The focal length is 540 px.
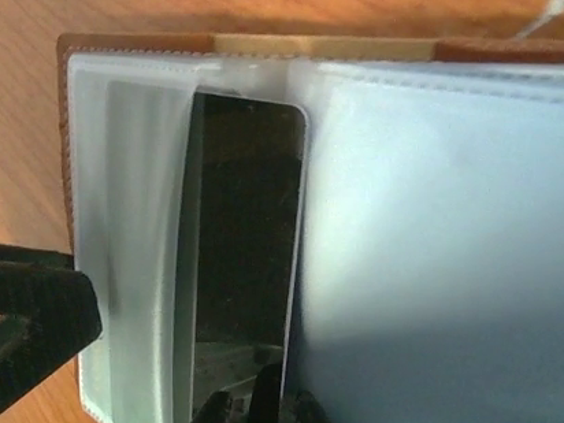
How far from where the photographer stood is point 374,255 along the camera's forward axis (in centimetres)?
8.0

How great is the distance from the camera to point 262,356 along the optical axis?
3.80 inches

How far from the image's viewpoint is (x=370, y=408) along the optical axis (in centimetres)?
8.4

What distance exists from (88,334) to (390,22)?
3.45 inches

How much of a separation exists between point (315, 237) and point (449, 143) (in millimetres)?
26

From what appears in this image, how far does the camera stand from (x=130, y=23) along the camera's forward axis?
12.2 cm

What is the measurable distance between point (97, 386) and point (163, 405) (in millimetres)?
32

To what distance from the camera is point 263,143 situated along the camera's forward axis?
9.0 cm

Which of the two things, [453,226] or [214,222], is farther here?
[214,222]

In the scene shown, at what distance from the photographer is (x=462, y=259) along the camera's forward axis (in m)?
0.072

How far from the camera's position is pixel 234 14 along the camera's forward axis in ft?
0.331

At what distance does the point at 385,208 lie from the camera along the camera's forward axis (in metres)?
0.078

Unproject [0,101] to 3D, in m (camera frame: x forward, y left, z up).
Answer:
(0.175, 0.094, 0.036)

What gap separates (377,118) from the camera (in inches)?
3.04

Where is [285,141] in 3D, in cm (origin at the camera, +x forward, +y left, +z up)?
(8.7, -0.1, 1.1)

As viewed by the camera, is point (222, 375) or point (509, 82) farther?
point (222, 375)

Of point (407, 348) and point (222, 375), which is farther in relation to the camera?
point (222, 375)

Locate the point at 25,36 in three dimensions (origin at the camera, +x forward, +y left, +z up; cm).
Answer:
(15.7, 7.6, 5.2)

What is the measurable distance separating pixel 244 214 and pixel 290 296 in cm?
1.7

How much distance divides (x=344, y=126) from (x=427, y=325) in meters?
0.031

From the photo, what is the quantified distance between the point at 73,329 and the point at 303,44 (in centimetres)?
7.6
